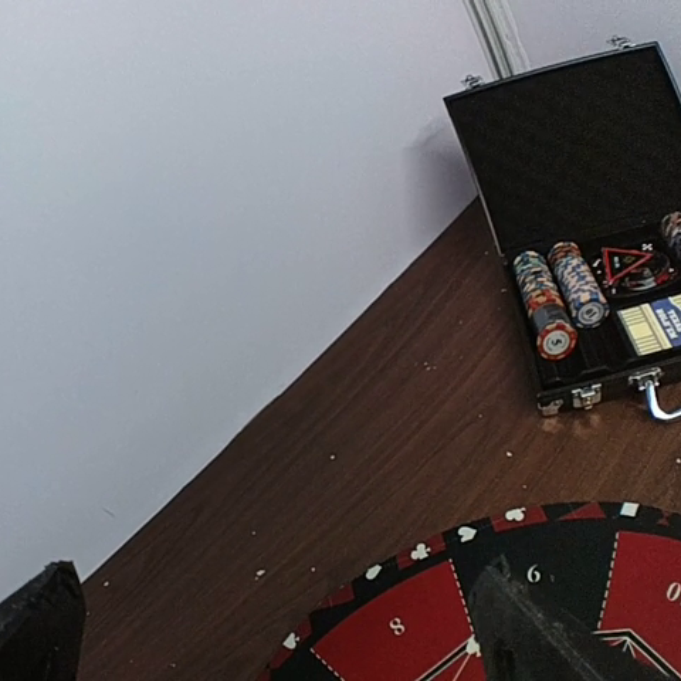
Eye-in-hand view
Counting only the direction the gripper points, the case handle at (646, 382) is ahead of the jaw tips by 0.22 m.
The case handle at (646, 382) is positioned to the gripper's right.
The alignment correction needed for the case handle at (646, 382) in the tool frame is 0.31 m to the right and 0.07 m down.
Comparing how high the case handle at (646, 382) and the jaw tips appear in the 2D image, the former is higher.
